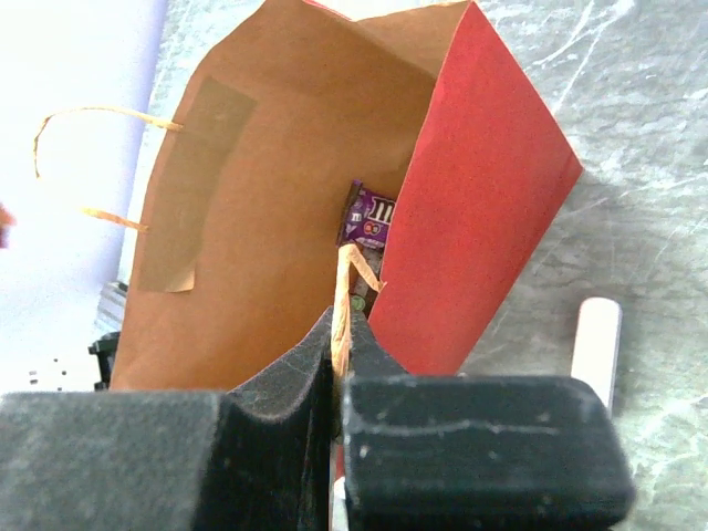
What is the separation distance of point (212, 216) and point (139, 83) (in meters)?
0.631

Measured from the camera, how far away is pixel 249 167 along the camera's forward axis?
0.323 metres

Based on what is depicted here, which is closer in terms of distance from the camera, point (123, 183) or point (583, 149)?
point (583, 149)

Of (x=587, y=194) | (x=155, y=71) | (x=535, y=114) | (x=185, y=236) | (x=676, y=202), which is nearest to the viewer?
(x=535, y=114)

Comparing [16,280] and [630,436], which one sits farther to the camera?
[16,280]

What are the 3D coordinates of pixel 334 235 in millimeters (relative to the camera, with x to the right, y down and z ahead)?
(-26, -25, 402)

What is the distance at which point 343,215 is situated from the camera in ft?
1.301

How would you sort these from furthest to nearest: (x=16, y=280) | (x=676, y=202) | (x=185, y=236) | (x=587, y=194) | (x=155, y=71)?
(x=155, y=71), (x=16, y=280), (x=587, y=194), (x=676, y=202), (x=185, y=236)

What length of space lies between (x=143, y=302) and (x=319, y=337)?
0.729ft

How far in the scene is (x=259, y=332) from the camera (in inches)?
14.48

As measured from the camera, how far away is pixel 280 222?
359 mm

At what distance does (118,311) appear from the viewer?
780mm

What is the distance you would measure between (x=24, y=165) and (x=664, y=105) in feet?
2.775

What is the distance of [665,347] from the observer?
0.337 meters

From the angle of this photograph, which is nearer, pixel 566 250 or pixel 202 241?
pixel 202 241

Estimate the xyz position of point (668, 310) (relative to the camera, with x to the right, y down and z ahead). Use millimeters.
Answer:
(240, 38, 337)

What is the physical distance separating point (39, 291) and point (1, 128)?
26.5cm

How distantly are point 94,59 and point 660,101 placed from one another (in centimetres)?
81.5

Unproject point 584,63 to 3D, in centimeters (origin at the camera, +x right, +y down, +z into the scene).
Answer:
(19.8, -17.7, 38.3)

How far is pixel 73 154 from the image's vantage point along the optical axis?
0.729 metres

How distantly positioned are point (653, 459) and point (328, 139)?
35.9cm

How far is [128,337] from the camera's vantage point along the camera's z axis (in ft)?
0.958

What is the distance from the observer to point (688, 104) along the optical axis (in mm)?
339
